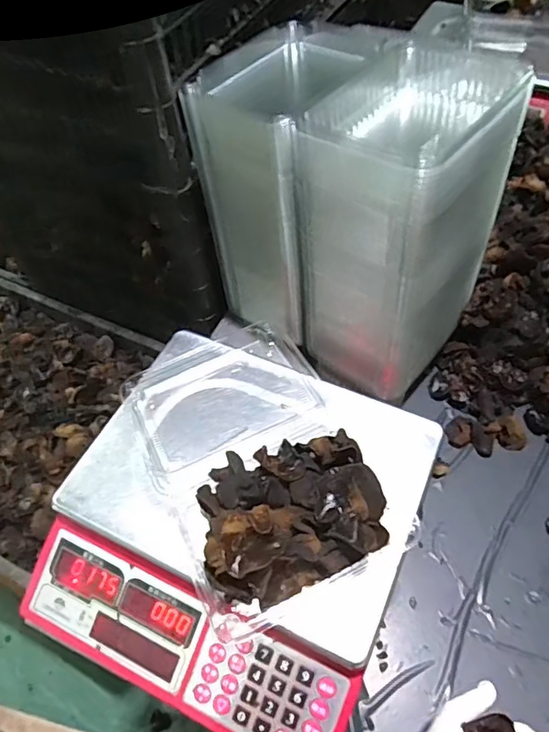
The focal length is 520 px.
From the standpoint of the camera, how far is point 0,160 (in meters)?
0.671

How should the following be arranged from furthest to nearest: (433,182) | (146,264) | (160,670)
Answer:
1. (146,264)
2. (160,670)
3. (433,182)

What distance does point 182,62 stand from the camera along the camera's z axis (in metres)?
0.504

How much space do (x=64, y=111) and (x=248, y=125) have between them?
0.230 meters

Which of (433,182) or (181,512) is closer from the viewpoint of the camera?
(433,182)

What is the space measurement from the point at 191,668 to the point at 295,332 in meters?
0.372

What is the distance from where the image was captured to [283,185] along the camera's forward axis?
481mm

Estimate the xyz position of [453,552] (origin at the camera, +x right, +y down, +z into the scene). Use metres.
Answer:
(0.180, 0.187, 0.527)

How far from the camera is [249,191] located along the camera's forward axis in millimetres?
517

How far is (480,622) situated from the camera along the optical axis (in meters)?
0.489

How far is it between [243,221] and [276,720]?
457 millimetres

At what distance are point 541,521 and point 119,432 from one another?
1.421ft

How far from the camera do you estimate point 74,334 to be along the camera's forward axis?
84.2 centimetres

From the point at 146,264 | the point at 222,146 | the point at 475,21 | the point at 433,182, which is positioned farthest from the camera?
the point at 475,21

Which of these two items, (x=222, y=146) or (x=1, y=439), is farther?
(x=1, y=439)

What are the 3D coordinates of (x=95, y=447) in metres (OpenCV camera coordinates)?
(-0.168, 0.076, 0.492)

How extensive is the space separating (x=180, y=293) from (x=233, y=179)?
22.9 cm

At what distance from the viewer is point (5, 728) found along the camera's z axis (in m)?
1.003

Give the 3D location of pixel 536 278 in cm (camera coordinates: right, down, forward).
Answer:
(29.9, -10.0, 60.1)

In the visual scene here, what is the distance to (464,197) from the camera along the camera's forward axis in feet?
1.504

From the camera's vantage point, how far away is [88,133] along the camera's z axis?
56.5 centimetres

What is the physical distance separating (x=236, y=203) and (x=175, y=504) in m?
0.306

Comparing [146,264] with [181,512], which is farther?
[146,264]
